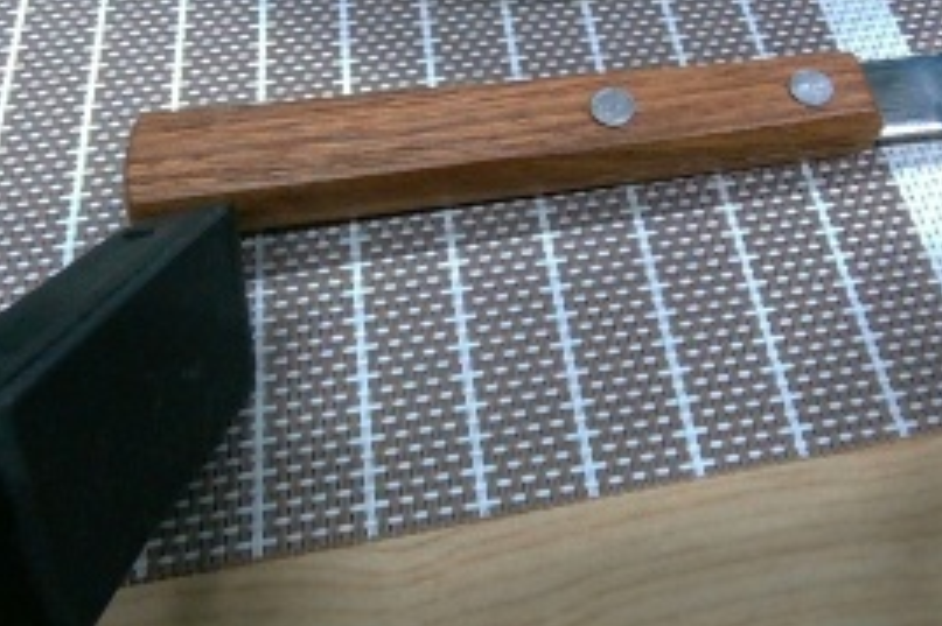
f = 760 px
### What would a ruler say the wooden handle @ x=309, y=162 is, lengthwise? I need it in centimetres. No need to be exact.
10 centimetres.

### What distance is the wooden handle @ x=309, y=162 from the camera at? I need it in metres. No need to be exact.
0.09 metres.

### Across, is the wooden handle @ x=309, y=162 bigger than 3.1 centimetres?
No.

